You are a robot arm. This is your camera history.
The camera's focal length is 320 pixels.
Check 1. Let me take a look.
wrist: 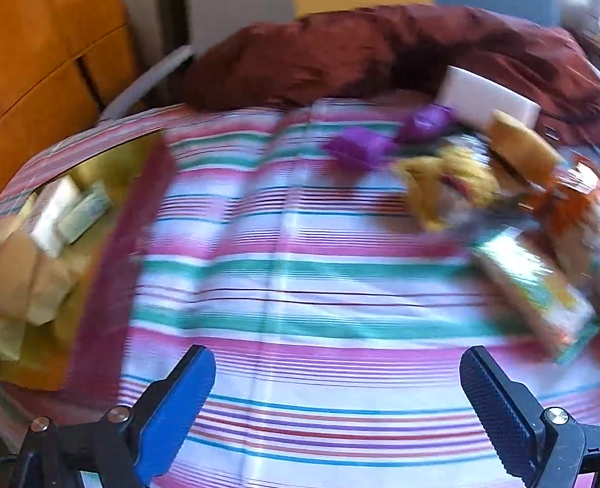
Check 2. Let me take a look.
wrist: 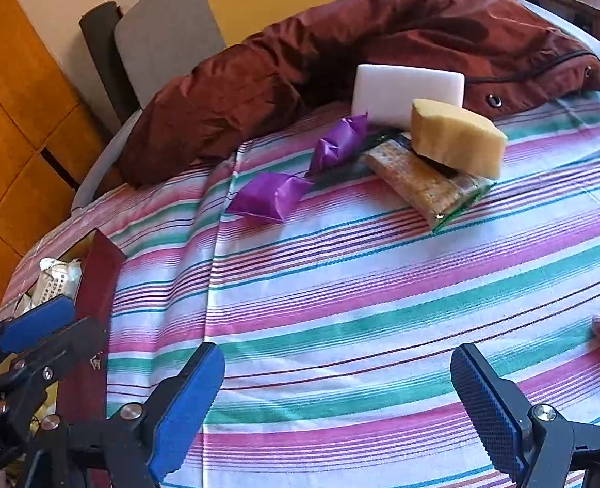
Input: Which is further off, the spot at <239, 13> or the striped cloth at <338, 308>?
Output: The spot at <239, 13>
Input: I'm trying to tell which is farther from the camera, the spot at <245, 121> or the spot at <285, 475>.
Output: The spot at <245, 121>
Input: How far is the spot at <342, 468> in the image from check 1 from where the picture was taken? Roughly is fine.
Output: 14 cm
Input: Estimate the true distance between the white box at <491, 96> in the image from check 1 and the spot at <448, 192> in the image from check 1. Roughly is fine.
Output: 15 cm
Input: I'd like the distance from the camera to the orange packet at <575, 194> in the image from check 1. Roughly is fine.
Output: 16 cm
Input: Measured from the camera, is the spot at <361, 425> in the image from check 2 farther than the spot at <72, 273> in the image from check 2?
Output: No
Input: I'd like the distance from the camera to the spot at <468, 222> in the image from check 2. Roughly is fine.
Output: 19 cm
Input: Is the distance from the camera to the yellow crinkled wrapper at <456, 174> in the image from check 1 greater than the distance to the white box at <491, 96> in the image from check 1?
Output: No
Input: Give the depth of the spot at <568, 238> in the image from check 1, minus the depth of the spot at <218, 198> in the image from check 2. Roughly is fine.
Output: -15 cm
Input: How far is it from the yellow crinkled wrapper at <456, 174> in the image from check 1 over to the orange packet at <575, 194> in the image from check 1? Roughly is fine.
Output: 9 cm
